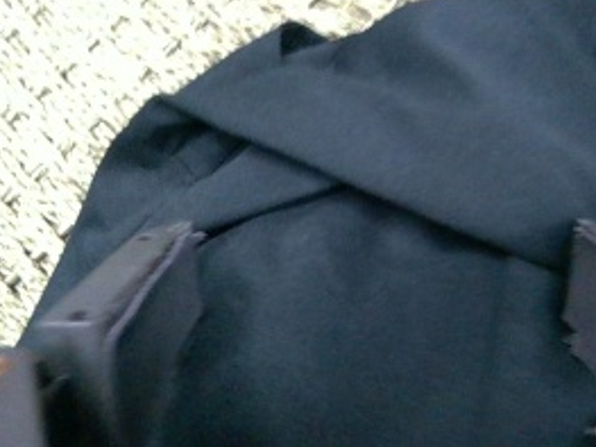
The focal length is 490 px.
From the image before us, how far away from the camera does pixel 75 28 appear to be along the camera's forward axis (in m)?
0.177

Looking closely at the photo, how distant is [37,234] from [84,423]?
0.116 m

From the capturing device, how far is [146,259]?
0.086 metres

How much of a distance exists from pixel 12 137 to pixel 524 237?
0.544 feet

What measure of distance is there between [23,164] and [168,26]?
6.8cm

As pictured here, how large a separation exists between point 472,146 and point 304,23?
84 millimetres

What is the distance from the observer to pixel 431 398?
0.356 feet

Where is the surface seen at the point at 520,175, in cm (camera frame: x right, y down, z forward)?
(5.2, -1.1, 11.0)

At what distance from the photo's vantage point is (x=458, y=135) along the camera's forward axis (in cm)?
11.6

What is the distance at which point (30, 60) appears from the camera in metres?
0.177

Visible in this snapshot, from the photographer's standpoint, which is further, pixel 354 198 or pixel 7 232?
pixel 7 232

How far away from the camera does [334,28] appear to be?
168mm

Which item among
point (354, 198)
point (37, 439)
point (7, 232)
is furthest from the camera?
point (7, 232)

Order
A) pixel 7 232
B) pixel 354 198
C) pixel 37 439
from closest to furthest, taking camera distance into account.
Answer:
pixel 37 439 → pixel 354 198 → pixel 7 232

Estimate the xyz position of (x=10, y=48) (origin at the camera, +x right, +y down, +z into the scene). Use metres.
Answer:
(-0.100, -0.061, 0.179)

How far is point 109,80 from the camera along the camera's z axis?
173 millimetres

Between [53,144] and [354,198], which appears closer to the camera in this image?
[354,198]

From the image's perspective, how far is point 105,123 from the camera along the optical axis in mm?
172

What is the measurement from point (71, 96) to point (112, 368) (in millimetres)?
134

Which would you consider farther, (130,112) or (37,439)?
(130,112)

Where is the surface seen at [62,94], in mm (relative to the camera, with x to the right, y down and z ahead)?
(-80, -45, 175)

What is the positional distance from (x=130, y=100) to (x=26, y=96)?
0.037 m

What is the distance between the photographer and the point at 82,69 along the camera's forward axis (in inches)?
6.89
